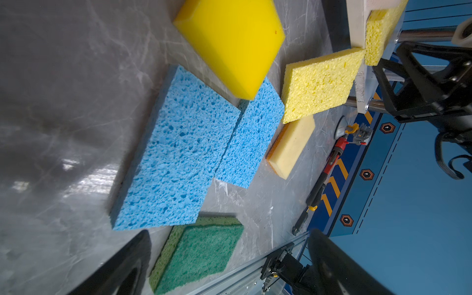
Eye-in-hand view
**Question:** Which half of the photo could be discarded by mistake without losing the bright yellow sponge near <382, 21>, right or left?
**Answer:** left

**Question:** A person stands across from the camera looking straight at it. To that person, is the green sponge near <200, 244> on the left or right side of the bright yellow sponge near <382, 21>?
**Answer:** right

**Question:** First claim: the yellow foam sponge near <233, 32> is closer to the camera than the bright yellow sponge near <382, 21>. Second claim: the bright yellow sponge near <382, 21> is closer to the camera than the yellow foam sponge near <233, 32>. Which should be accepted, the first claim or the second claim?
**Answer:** the first claim

